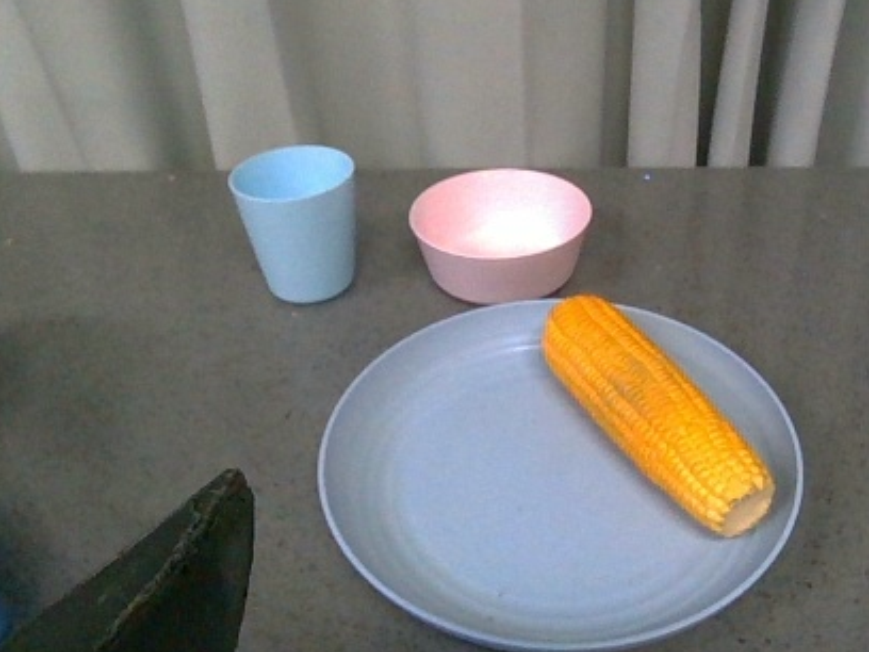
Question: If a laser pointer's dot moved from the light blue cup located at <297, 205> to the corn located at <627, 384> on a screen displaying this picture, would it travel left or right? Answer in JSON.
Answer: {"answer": "right"}

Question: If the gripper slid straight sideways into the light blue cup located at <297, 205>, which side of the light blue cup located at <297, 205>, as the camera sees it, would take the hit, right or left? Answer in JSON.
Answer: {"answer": "right"}

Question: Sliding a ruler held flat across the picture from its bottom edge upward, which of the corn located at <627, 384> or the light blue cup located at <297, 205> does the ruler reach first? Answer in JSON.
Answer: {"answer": "the corn"}

